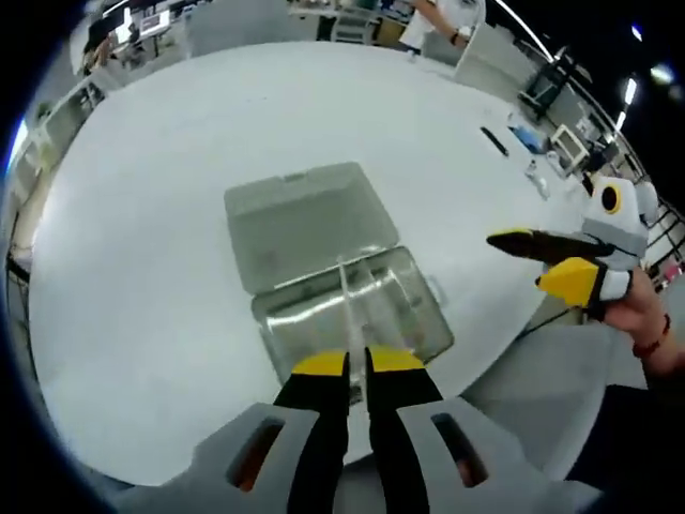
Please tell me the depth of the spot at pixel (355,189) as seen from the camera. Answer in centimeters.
26.2 centimeters

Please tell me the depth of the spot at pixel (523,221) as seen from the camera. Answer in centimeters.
39.1 centimeters

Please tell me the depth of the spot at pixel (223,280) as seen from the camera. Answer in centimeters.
21.9 centimeters

